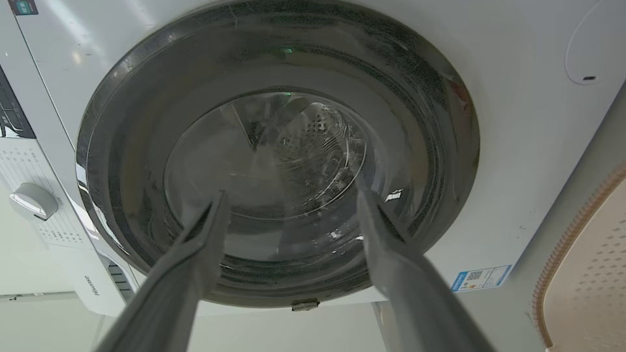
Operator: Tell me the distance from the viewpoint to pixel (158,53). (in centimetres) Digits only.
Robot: 29.1
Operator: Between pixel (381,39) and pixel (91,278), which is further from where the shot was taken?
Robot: pixel (91,278)
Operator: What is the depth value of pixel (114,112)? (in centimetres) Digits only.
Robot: 31.4
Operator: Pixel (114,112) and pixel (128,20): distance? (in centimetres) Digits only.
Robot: 8.9
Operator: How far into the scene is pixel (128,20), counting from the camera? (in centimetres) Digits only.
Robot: 29.5
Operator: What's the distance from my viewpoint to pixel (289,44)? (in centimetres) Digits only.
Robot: 29.6
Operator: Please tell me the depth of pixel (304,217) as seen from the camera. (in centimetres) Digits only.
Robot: 53.5
